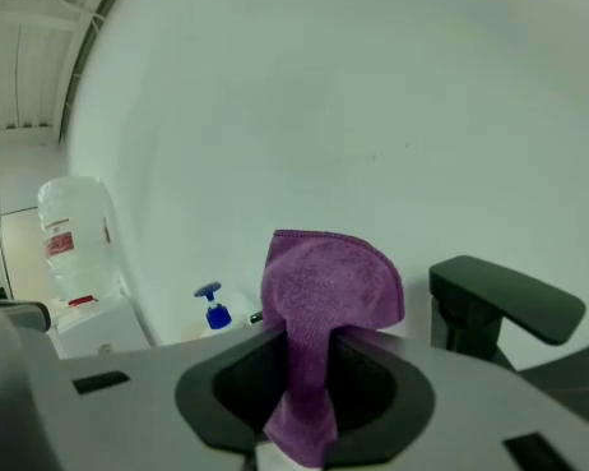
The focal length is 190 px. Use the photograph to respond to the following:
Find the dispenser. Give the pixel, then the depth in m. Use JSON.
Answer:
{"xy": [210, 306], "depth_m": 0.245}

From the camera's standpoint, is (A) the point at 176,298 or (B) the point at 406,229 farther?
(A) the point at 176,298

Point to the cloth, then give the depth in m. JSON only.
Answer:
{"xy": [325, 306], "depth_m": 0.091}

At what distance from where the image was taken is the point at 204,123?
0.244m

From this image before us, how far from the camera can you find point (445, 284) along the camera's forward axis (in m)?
0.107

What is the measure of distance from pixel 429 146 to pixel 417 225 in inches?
2.86

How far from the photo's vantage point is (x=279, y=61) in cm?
17.5

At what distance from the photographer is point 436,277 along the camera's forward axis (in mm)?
117

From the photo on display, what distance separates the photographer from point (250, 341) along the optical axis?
0.078m

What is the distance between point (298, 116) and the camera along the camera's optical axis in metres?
0.182

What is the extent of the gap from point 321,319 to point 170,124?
39.0 centimetres

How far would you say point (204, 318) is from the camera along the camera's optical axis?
0.359 metres

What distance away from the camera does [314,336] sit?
9.1cm

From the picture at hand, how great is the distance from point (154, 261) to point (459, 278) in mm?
546

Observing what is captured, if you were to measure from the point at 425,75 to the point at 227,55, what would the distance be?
0.835 ft

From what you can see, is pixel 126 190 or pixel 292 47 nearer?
pixel 292 47

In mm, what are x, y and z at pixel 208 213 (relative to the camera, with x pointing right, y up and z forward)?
(-130, 32, 278)

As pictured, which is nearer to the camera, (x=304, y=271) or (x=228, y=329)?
(x=304, y=271)

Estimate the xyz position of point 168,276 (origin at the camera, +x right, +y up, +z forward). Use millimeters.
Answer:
(-283, -94, 392)
